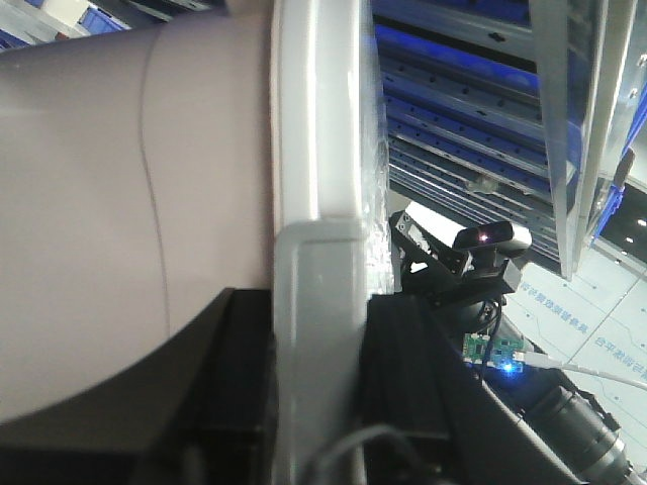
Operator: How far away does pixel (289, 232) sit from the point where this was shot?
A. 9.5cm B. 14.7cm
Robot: A
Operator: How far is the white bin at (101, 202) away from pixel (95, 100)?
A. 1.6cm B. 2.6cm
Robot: B
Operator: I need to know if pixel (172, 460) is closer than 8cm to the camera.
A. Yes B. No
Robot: A
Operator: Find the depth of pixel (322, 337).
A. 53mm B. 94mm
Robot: B
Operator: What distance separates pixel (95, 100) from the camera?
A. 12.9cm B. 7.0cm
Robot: A
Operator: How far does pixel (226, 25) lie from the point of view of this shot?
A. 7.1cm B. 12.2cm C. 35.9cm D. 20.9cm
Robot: B
